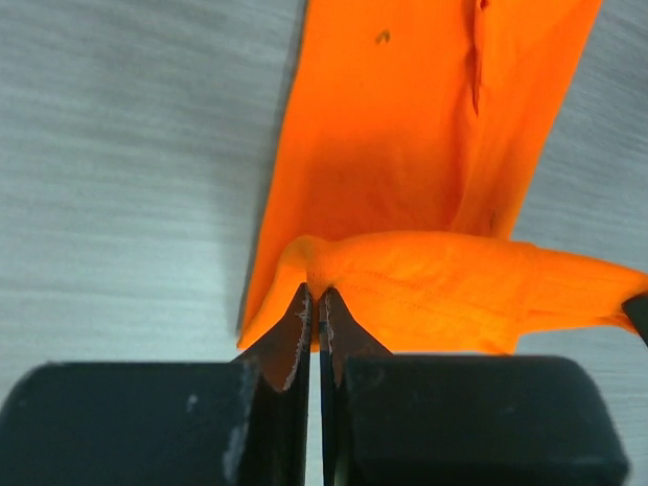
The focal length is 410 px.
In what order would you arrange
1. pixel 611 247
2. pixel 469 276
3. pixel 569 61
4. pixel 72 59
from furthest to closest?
pixel 611 247, pixel 569 61, pixel 72 59, pixel 469 276

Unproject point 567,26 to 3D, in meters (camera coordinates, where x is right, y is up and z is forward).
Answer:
(0.151, 0.134, 0.250)

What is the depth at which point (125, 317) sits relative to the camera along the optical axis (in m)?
0.25

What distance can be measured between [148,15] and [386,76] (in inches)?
4.90

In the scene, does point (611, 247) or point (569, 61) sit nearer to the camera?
point (569, 61)

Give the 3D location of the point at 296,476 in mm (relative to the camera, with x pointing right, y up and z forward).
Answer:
(-5, -41, 71)

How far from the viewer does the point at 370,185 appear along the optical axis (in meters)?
0.25

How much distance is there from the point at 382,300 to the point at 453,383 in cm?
12.9

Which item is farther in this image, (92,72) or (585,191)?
(585,191)

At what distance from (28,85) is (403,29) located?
0.19 m

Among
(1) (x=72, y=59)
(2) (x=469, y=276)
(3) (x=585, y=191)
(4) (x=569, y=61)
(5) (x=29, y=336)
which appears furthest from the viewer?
(3) (x=585, y=191)

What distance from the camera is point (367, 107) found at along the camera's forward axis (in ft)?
0.76

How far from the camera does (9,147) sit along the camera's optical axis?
0.649 feet

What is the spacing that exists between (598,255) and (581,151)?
0.10 m

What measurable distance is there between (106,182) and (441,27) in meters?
0.20

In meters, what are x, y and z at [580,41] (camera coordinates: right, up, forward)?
(0.162, 0.128, 0.255)

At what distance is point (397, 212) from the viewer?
0.26 metres

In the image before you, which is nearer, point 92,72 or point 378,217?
point 92,72

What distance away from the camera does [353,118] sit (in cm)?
23.3

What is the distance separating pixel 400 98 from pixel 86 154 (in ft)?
0.56

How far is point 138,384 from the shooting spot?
0.03 m

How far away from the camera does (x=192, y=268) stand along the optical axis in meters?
0.25

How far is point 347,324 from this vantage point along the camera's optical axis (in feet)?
0.34
